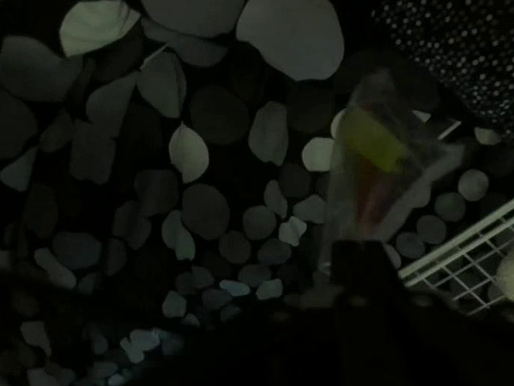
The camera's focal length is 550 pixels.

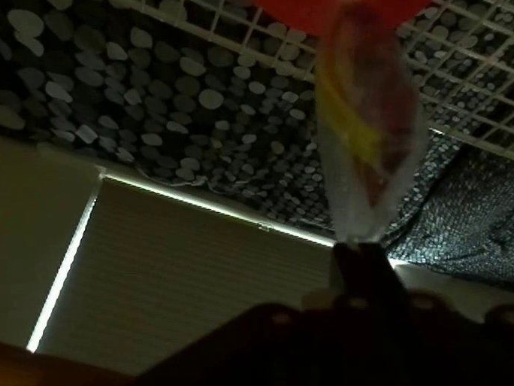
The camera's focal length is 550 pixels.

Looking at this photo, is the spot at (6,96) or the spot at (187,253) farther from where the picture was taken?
the spot at (187,253)

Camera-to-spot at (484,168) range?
94.5 cm

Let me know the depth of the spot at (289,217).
136.1 cm

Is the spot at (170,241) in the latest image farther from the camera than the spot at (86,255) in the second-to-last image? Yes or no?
yes

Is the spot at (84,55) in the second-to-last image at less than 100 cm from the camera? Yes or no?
yes

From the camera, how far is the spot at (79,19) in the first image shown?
59.1 cm

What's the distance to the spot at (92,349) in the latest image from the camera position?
121.6 cm

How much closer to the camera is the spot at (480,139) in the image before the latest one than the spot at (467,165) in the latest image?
29.1 cm

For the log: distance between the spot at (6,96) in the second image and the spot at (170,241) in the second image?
48.1 cm

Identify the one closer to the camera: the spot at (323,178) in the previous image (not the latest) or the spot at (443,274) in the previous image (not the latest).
the spot at (443,274) in the previous image (not the latest)

